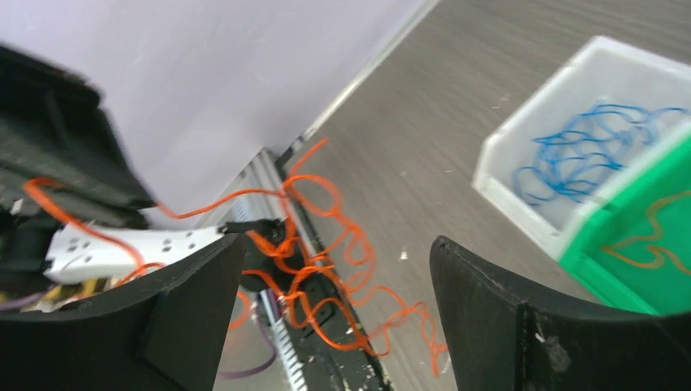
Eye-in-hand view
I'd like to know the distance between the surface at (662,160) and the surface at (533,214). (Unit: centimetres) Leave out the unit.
10.6

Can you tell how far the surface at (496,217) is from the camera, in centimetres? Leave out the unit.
40.8

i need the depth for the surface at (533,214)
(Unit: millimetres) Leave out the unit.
343

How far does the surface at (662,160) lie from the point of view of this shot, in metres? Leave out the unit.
0.267

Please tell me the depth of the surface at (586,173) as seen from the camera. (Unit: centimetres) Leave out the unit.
36.2

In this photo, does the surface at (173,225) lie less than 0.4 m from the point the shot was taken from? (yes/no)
no

